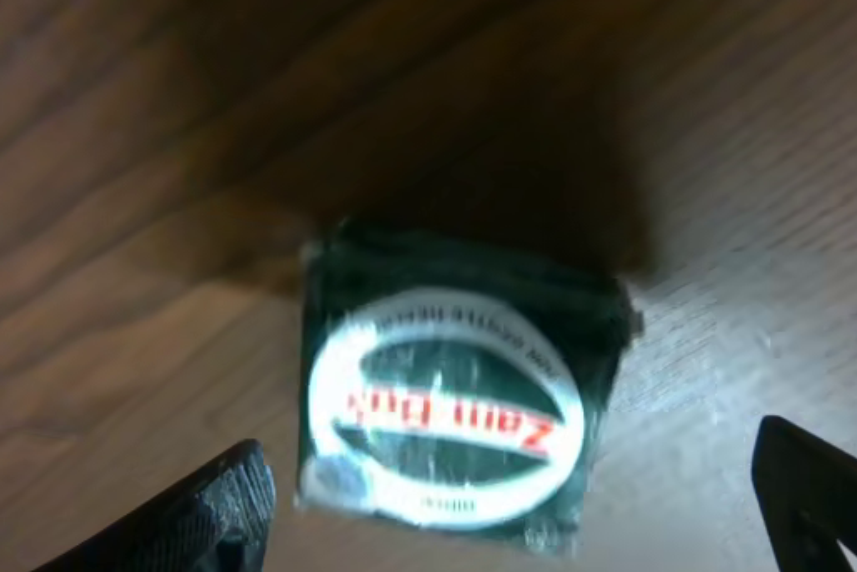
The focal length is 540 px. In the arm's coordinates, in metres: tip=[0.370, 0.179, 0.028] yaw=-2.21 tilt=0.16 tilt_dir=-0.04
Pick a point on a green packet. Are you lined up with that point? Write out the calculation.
Green packet: at (467, 336)
Spot straight below the gripper: (503, 444)
Gap right in the picture ≈ -0.007 m
Gap up in the picture ≈ 0.022 m
Picture right, in the arm's axes = (cos(yaw), sin(yaw)) = (cos(-2.21), sin(-2.21)) = (-0.597, -0.803)
Picture up, in the arm's axes = (-sin(yaw), cos(yaw)) = (0.803, -0.597)
Move = gap right × picture right + gap up × picture up = -0.007 × (-0.597, -0.803) + 0.022 × (0.803, -0.597) = (0.022, -0.008) m
Target = tip + move = (0.370, 0.179) + (0.022, -0.008) = (0.392, 0.171) m
Distance to move = √(0.022² + (-0.008)²) = 0.023 m
Lined up (within 0.02 m)? 0.023 ≥ 0.02, so no
